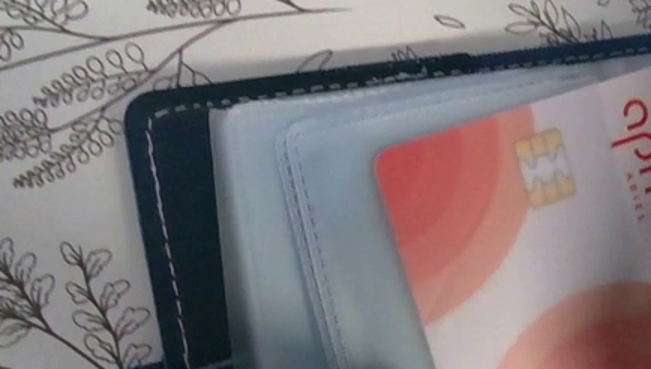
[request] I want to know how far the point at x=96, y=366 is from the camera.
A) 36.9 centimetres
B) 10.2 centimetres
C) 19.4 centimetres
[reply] B)
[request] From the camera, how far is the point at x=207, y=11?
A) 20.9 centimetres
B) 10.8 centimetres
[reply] B)
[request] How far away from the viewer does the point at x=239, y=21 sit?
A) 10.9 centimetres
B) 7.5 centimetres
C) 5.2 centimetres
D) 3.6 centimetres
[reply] A)
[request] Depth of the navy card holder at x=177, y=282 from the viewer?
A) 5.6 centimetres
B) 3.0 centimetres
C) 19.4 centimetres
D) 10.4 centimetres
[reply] D)
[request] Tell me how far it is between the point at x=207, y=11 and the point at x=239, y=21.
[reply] 0.5 centimetres.
